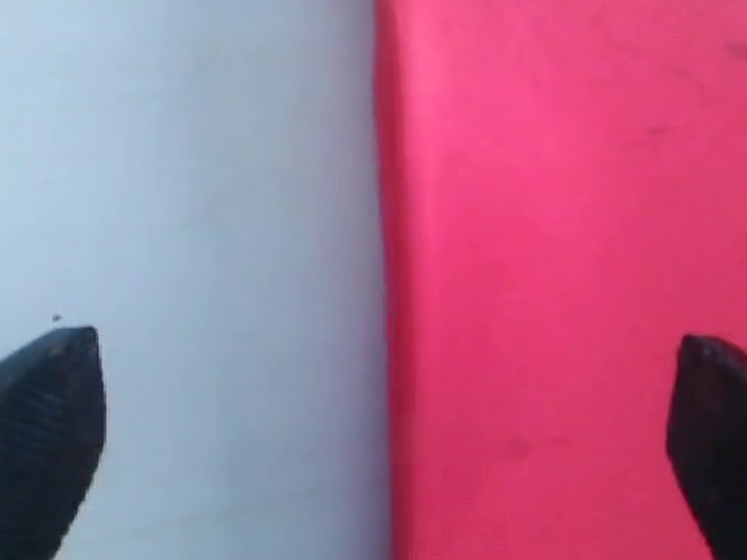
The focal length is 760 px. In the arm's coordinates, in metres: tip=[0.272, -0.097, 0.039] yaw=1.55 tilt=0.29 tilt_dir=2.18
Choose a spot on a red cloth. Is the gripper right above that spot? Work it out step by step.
Red cloth: pixel (633, 47)
Where the gripper would land: (340, 280)
Gap right in the image: about 0.071 m
Gap up in the image: about 0.051 m
Image right, in the arm's axes = (cos(yaw), sin(yaw)) = (cos(1.55), sin(1.55)) = (0.021, 1.000)
Image up, in the arm's axes = (-sin(yaw), cos(yaw)) = (-1.000, 0.021)
Move = gap right * image right + gap up * image up = 0.071 * (0.021, 1.000) + 0.051 * (-1.000, 0.021) = (-0.050, 0.072) m
Goal = tip + move = (0.272, -0.097) + (-0.050, 0.072) = (0.222, -0.025) m
Distance to move = sqrt((-0.050)^2 + 0.072^2) = 0.088 m
Lined up (within 0.02 m)? 0.088 >= 0.02, so no
